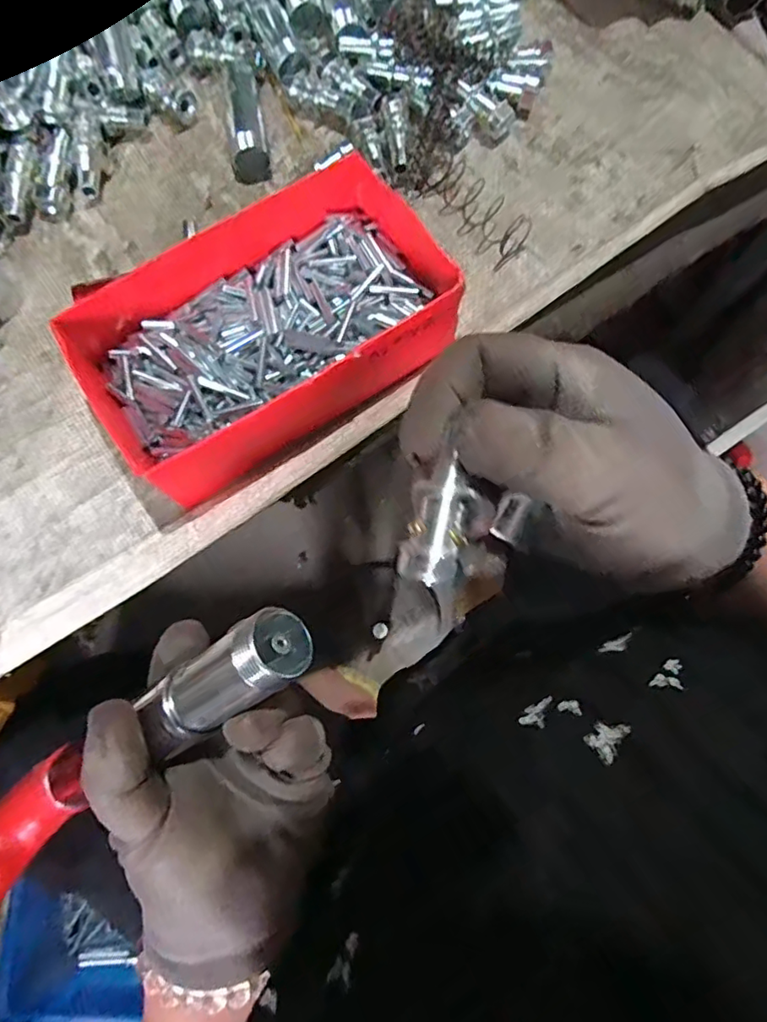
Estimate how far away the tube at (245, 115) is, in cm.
36.9
